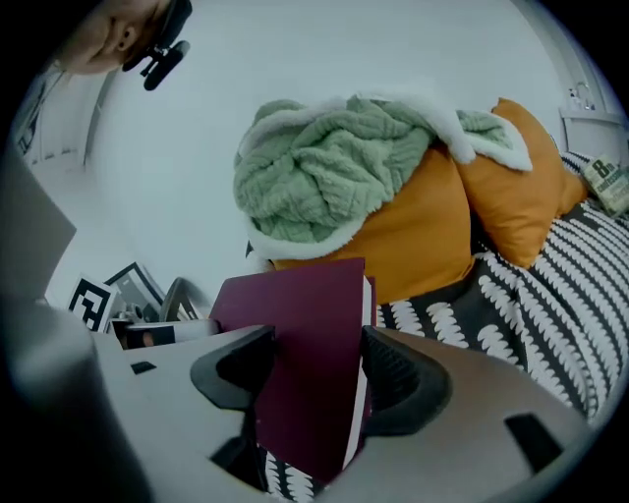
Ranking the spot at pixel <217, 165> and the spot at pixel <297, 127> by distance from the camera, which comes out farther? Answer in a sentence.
Of the spot at pixel <217, 165> and the spot at pixel <297, 127>, the camera is farther from the spot at pixel <217, 165>.
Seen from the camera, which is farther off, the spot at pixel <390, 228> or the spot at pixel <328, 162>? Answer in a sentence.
From the camera's viewpoint, the farther of the spot at pixel <390, 228> and the spot at pixel <328, 162> is the spot at pixel <390, 228>.
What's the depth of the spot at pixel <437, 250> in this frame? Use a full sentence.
The distance from the camera to the spot at pixel <437, 250> comes out to 227 mm.
